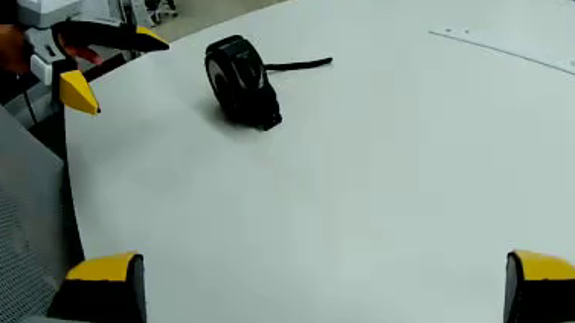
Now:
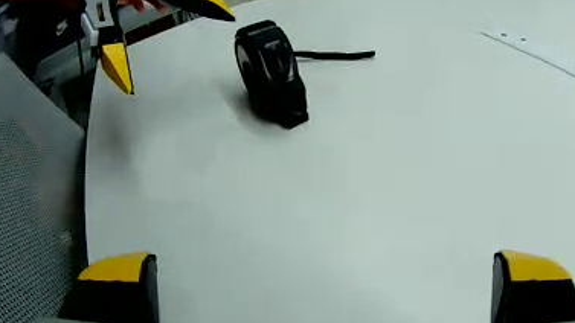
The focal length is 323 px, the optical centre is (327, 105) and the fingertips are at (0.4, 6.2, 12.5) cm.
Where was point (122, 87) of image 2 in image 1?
[87, 109]
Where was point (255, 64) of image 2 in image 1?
[228, 74]
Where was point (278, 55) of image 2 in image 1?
[249, 63]
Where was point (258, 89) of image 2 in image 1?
[231, 98]
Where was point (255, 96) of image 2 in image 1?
[229, 105]
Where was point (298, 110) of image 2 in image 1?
[273, 112]
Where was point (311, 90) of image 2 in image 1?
[281, 96]
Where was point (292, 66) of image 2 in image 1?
[262, 73]
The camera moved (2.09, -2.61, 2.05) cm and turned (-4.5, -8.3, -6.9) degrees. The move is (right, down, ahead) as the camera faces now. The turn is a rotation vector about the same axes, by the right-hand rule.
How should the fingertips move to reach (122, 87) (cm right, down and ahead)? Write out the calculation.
Same point in image 1: (87, 109)
Lens distortion: too large to triangulate
Depth ≈ 23.3 cm
Right of the camera ≈ -17.3 cm
Down from the camera ≈ -1.5 cm
Offset = (right, down, depth) − fingertips = (-17.3, -1.5, 23.3) − (0.4, 6.2, 12.5) = (-17.7, -7.7, 10.8) cm
Is that point where the fingertips would close? no
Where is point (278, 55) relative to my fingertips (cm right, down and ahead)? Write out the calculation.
Same point in image 1: (249, 63)
Lens distortion: small
Without the rotation = (249, 63) rotated by (4.5, 8.3, 6.9) degrees = (303, 32)
Parallax in x = 303 − 278 = 25 px
Pixels from centre = 303 − 327 = -24 px
Depth = (focal length × move right − pixels from centre × move ahead) / parallax = (323 × 2.09 − (-24) × 2.05) / 25 = (675.07 − (-49.2)) / 25 = 724.27 / 25 = 29.0 cm
Right of the camera = (x − centre x) × depth / focal length = (278 − 327) × 29.0 / 323 = -4.4 cm
Down from the camera = (y − centre y) × depth / focal length = (55 − 105) × 29.0 / 323 = -4.5 cm
Offset = (right, down, depth) − fingertips = (-4.4, -4.5, 29.0) − (0.4, 6.2, 12.5) = (-4.8, -10.7, 16.5) cm
Is that point where the fingertips would close? no
